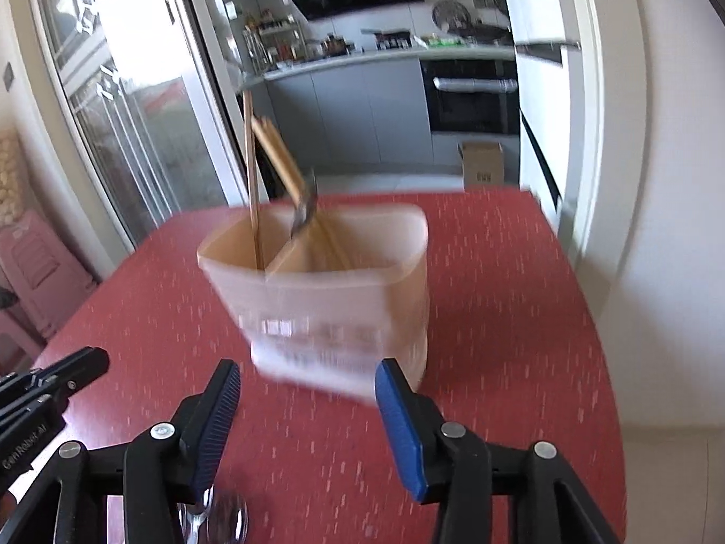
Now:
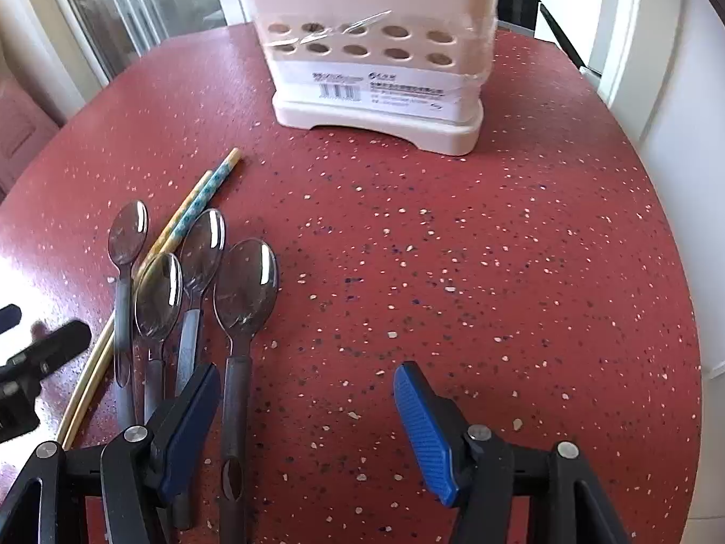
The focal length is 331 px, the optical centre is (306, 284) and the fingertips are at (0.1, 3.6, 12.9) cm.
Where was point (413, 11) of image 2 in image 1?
[342, 318]
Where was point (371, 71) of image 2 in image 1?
[318, 351]
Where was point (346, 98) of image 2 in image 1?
[303, 364]
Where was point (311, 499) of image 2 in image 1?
out of view
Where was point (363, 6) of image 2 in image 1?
[302, 312]
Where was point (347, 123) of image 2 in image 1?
[307, 383]
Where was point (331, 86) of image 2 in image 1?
[291, 354]
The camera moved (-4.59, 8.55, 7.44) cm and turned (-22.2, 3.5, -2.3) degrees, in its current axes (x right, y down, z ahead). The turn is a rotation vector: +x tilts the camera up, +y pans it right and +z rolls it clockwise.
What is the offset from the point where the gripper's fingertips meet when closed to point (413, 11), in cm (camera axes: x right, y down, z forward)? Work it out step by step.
Same point in image 1: (342, 318)
Lens distortion: too large to triangulate
Depth: about 12.1 cm
Right of the camera: about 5.6 cm
Down from the camera: about -14.2 cm
From the fingertips = (right, down, depth) - fingertips = (5.6, -14.2, 12.1) - (0.1, 3.6, 12.9) = (5.5, -17.8, -0.8) cm
Is that point where the fingertips would close? no
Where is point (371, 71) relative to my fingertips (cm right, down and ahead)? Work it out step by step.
Same point in image 1: (318, 351)
Lens distortion: too large to triangulate
Depth: about 16.8 cm
Right of the camera: about 4.0 cm
Down from the camera: about -13.0 cm
From the fingertips = (right, down, depth) - fingertips = (4.0, -13.0, 16.8) - (0.1, 3.6, 12.9) = (3.9, -16.6, 3.9) cm
Is that point where the fingertips would close? no
